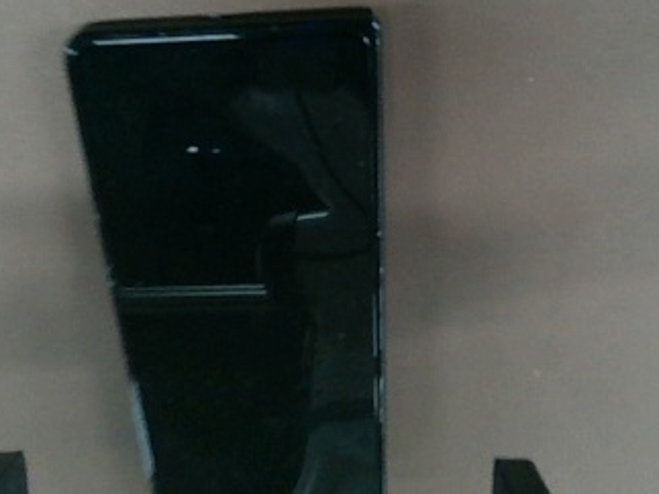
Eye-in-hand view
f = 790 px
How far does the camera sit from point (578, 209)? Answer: about 20.9 centimeters
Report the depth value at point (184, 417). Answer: about 22.9 centimeters
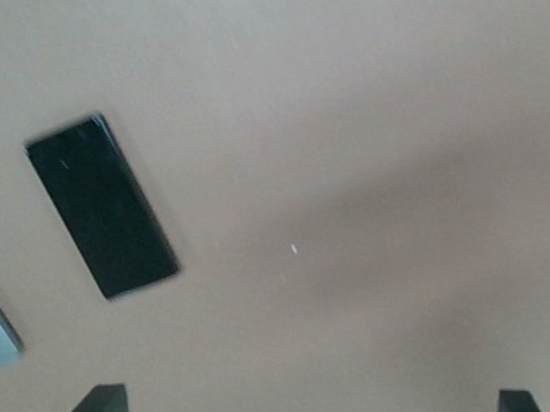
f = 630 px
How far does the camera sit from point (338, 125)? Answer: about 53.8 centimeters
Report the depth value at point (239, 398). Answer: about 63.0 centimeters
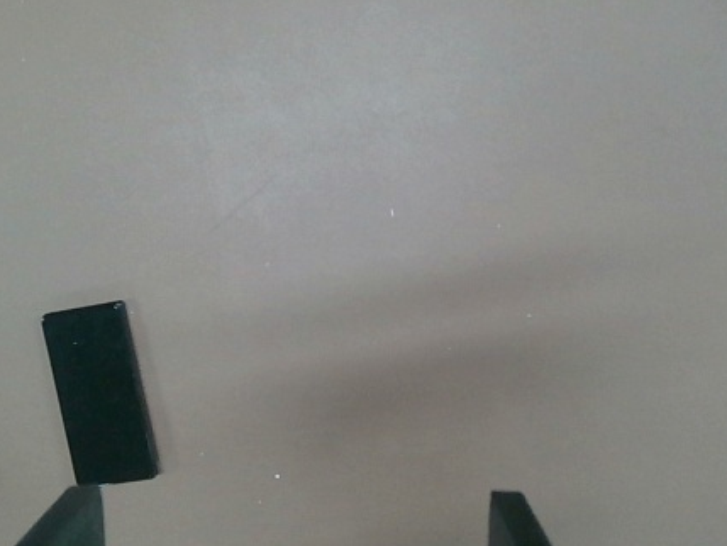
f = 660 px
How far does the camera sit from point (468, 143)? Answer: about 54.1 centimeters
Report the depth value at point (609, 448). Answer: about 57.6 centimeters
